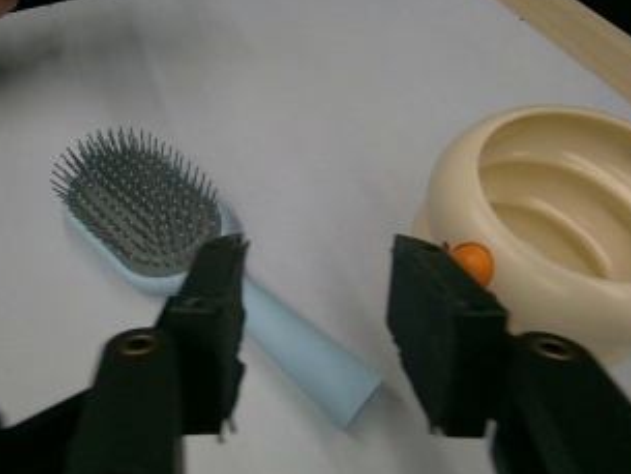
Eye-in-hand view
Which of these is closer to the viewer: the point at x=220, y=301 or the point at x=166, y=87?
The point at x=220, y=301
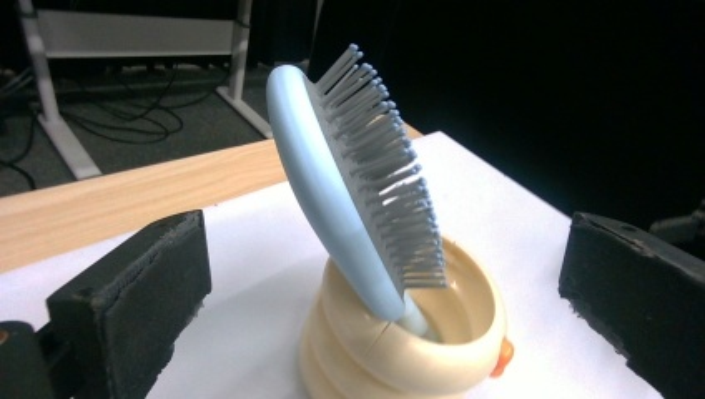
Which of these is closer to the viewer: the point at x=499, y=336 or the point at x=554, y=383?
The point at x=499, y=336
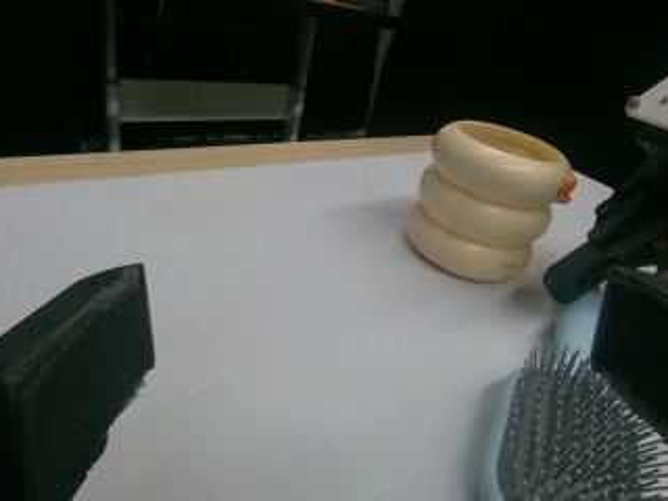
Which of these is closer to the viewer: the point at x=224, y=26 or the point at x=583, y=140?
The point at x=583, y=140
